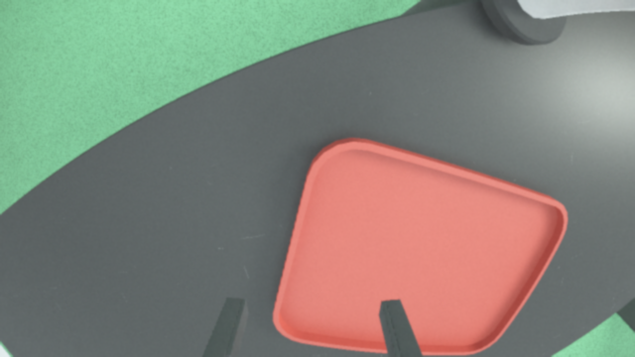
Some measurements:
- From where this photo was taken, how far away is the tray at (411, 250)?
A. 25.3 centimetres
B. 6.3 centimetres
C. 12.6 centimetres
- A
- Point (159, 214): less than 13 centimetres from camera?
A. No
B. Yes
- A
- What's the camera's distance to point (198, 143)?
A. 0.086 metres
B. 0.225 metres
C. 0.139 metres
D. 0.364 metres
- B
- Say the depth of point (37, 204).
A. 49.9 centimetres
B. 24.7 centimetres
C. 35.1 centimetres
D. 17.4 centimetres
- B
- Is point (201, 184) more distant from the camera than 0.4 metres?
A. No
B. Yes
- A
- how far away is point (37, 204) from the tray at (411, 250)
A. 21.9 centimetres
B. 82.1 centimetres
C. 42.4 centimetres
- C
